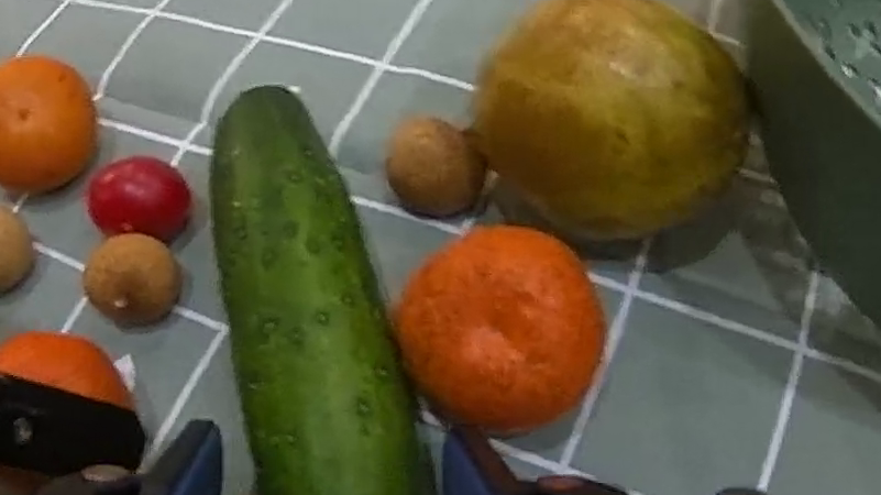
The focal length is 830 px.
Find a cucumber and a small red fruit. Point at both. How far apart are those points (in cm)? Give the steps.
Cucumber: at (345, 476), depth ≈ 16.4 cm
Small red fruit: at (138, 194), depth ≈ 23.2 cm
Offset in the image plane ≈ 8.5 cm
Depth offset = 23.2 − 16.4 = 6.8 cm
Straight-line distance = √(offset in the image plane² + depth offset²) = √(8.5² + 6.8²) = 10.9 cm
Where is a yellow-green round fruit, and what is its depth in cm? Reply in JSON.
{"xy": [608, 109], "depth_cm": 17.0}
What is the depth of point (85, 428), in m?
0.164
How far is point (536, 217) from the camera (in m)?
0.223
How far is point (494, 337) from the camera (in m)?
0.170
